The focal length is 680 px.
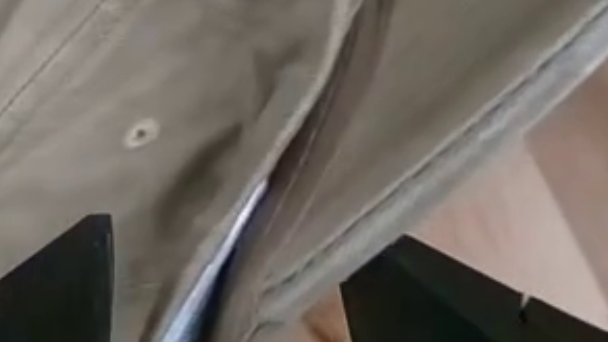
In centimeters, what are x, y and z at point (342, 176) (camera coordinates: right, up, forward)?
(0.5, -0.1, 10.1)

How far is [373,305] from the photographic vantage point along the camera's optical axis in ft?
0.317

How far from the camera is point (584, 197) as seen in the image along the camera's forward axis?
13.0cm

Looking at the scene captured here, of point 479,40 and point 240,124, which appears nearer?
point 479,40

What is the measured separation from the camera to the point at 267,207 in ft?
0.358

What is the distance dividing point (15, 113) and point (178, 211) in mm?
49

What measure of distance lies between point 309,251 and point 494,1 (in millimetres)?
47

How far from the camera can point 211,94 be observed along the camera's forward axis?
0.478ft

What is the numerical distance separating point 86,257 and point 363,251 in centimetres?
3.7

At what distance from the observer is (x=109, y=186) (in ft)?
0.500

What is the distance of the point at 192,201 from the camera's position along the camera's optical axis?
0.478 feet

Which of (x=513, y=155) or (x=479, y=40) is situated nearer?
(x=479, y=40)

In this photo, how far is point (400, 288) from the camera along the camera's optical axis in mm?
89

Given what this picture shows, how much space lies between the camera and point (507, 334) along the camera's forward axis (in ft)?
0.240

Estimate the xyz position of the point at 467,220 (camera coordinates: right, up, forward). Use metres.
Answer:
(0.030, -0.009, 0.137)

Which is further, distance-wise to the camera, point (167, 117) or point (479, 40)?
point (167, 117)

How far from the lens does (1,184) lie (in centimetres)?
15.8

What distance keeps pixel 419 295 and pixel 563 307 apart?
0.191ft

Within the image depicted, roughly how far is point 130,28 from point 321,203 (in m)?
0.076

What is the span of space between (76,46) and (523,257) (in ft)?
0.343

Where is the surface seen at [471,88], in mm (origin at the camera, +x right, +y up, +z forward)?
(22, 11, 96)
